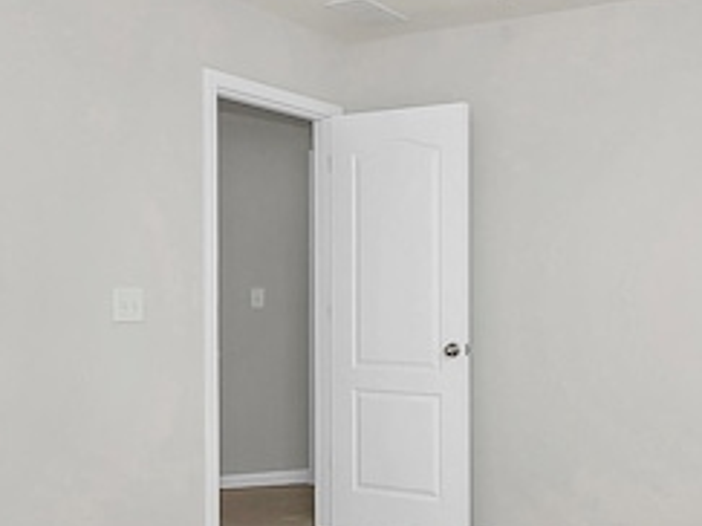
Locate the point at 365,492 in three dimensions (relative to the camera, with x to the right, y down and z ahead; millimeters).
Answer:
(90, 1142, 4446)

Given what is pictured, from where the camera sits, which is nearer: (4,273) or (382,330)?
(4,273)

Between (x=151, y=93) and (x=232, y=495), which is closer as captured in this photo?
(x=151, y=93)

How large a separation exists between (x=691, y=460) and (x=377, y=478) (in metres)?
1.56

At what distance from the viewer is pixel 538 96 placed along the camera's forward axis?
4.11 m

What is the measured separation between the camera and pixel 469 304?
13.9 ft

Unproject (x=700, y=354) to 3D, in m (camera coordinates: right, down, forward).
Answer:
(1.48, 0.38, 3.57)

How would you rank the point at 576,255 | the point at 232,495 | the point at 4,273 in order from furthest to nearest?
the point at 232,495 → the point at 576,255 → the point at 4,273

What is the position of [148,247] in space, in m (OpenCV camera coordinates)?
(-0.76, -0.06, 3.75)

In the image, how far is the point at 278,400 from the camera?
6010 millimetres

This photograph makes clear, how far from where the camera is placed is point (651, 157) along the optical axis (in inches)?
147

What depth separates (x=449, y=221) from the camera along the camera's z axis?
421 centimetres

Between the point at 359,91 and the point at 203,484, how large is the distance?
209 centimetres

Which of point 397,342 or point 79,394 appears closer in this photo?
point 79,394

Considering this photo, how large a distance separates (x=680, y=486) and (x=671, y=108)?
163 centimetres

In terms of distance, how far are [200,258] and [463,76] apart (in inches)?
60.0

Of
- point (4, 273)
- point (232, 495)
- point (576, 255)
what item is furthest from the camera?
point (232, 495)

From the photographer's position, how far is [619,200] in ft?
12.6

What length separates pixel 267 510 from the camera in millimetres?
5187

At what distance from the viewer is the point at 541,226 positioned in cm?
408

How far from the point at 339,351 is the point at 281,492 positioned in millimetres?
1541

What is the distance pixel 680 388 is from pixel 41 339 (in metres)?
2.48

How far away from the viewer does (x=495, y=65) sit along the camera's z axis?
14.0 ft
